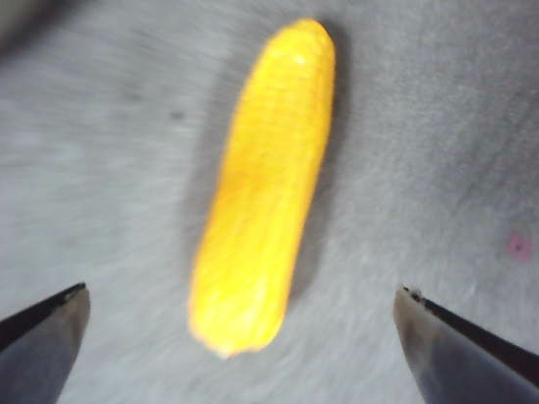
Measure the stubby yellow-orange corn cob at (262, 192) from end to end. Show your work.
True size ≈ 14.2 cm
Endpoints: (223, 355), (305, 19)
Apparent size = √((305 − 223)² + (355 − 19)²) = 346 px
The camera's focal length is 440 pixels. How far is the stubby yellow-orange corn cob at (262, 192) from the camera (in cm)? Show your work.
Distance from the camera = focal length × true size ÷ apparent size = 440 × 14.2 ÷ 346 = 18.1 cm
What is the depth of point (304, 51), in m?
0.176
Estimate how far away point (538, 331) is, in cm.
18.9
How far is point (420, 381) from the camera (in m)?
0.118
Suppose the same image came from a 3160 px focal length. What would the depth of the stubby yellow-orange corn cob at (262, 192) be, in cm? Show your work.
Distance from the camera = focal length × true size ÷ apparent size = 3160 × 14.2 ÷ 346 = 129.7 cm
